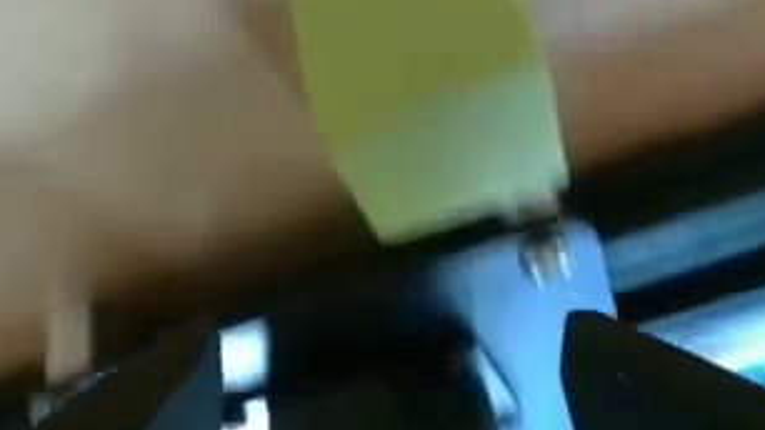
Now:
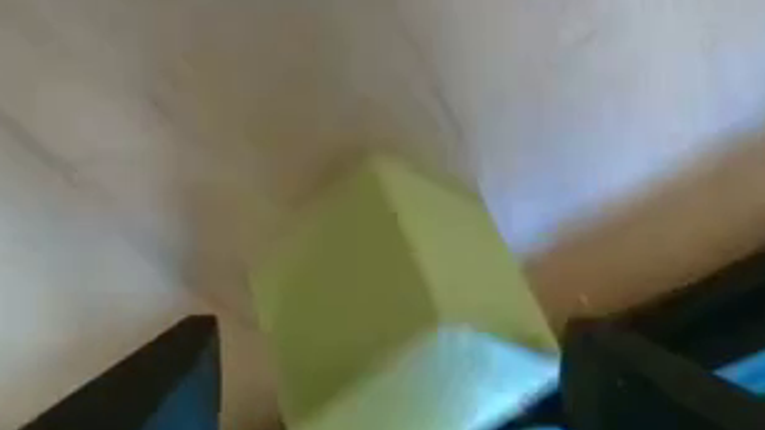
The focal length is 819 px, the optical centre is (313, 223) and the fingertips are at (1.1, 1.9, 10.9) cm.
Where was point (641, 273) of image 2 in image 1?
[694, 95]
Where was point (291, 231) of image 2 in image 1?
out of view
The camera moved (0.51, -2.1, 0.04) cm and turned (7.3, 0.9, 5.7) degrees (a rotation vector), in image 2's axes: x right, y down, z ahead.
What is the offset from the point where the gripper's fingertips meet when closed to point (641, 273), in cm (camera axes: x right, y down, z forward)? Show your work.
Match in image 1: (694, 95)
Lens distortion: small
Corrected for the turn = (694, 95) rotated by (-7.3, -0.9, -5.7) degrees = (664, 165)
Disparity in y = 165 - 273 = -108 px
Pixels from centre = 165 - 223 = -58 px
Depth = (focal length * move down - pixels from centre * move ahead) / disparity = (819 * (-2.1) - (-58) * 0.04) / (-108) = (-1719.9 - (-2.32)) / (-108) = -1717.58 / (-108) = 15.9 cm
Right of the camera = (x - centre x) * depth / focal length = (641 - 313) * 15.9 / 819 = 6.4 cm
Down from the camera = (y - centre y) * depth / focal length = (273 - 223) * 15.9 / 819 = 1.0 cm
Offset = (right, down, depth) - fingertips = (6.4, 1.0, 15.9) - (1.1, 1.9, 10.9) = (5.3, -0.9, 5.0) cm
Would closing now pinch that exact spot? no
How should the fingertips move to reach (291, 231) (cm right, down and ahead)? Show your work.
Match in image 1: out of view, so can't triangulate
Depth ≈ 11.8 cm
Right of the camera = (x - centre x) * depth / focal length = (291 - 313) * 11.8 / 819 = -0.3 cm
Down from the camera = (y - centre y) * depth / focal length = (231 - 223) * 11.8 / 819 = 0.1 cm
Offset = (right, down, depth) - fingertips = (-0.3, 0.1, 11.8) - (1.1, 1.9, 10.9) = (-1.4, -1.8, 0.9) cm
Would closing now pinch that exact spot? maybe
